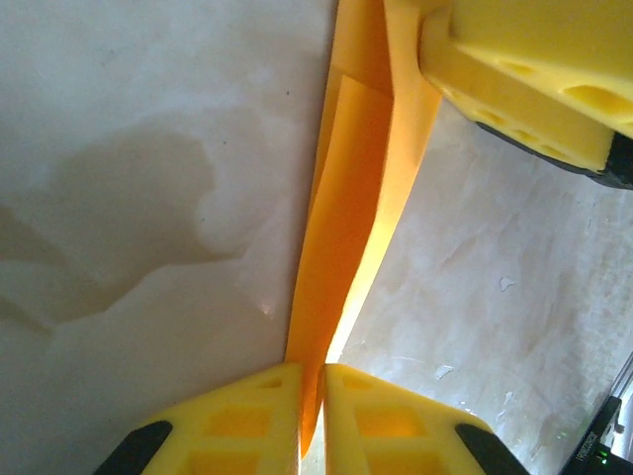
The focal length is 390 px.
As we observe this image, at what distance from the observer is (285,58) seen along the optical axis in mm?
77

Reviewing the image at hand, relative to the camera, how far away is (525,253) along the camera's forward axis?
0.590ft

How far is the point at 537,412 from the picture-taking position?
9.58 inches

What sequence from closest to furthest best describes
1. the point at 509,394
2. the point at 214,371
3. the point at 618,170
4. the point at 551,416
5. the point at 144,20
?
the point at 144,20 → the point at 214,371 → the point at 618,170 → the point at 509,394 → the point at 551,416

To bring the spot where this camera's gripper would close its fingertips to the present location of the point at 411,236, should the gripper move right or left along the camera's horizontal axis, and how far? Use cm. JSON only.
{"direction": "right", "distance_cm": 3.0}

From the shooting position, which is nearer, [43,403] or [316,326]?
[43,403]

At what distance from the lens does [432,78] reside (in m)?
0.096

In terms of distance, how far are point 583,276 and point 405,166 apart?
22.1 centimetres

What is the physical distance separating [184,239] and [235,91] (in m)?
0.029

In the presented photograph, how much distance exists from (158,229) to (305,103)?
40 mm

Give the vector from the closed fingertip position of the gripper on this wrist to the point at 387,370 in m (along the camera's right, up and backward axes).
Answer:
(0.024, -0.007, -0.029)

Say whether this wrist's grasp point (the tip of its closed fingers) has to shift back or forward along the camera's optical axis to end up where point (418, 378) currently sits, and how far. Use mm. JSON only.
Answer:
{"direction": "forward", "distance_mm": 43}

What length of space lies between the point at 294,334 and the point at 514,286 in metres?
0.131

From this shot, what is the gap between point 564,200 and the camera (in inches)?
7.90

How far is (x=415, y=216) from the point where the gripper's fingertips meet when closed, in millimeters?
57

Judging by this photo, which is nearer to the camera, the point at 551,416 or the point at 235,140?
the point at 235,140

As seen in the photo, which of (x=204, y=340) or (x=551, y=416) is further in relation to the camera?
(x=551, y=416)

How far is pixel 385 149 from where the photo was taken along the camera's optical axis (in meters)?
0.090

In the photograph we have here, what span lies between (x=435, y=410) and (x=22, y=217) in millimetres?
72

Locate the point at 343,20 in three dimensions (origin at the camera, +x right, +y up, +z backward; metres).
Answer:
(0.007, 0.047, -0.082)

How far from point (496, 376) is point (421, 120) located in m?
0.141

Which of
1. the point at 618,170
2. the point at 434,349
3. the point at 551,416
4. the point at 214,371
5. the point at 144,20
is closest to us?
the point at 144,20

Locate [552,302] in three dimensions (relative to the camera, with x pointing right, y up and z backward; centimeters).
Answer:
(13.8, -3.5, -21.9)

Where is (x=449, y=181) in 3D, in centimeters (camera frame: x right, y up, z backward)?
(4.5, 1.9, -12.5)

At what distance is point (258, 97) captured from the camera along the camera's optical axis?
0.075 metres

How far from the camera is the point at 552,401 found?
0.262 m

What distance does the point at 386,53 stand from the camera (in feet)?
0.280
